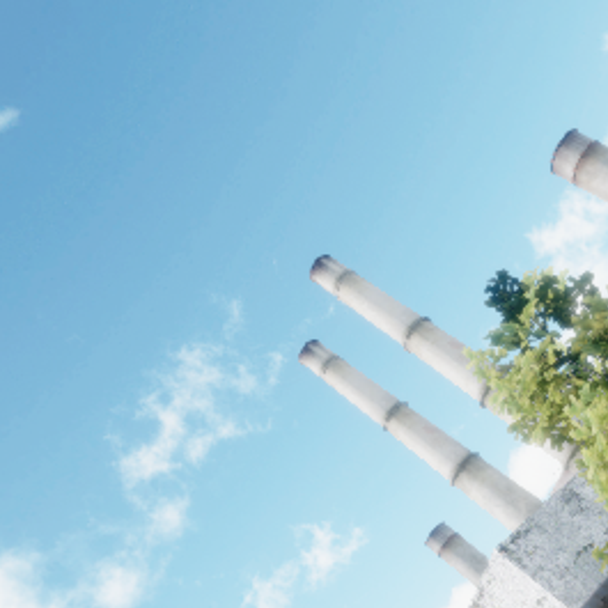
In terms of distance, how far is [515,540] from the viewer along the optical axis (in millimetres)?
17011

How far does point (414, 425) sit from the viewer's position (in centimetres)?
4706

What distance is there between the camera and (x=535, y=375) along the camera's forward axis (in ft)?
44.3

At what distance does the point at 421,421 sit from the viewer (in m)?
47.3

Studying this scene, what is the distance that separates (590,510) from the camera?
711 inches

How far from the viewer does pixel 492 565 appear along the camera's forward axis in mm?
16967

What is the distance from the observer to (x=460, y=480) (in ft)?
146

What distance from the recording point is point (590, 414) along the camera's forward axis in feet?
37.4
